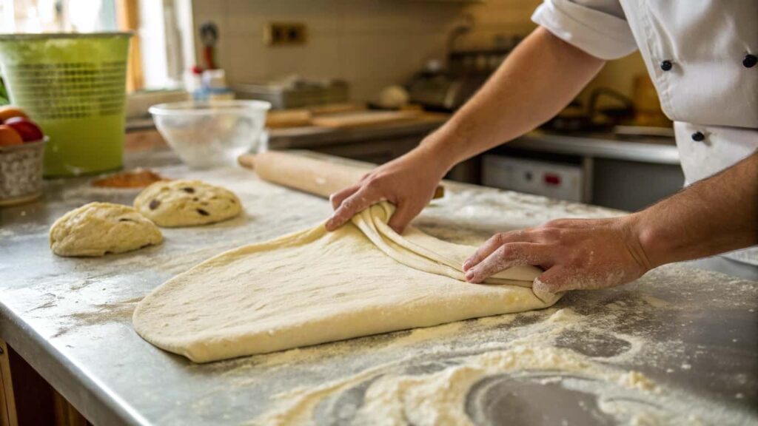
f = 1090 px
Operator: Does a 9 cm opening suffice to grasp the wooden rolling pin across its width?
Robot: yes
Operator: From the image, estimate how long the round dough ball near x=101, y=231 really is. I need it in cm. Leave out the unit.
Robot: 14
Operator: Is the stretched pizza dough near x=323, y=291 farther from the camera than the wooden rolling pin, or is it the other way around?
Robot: wooden rolling pin
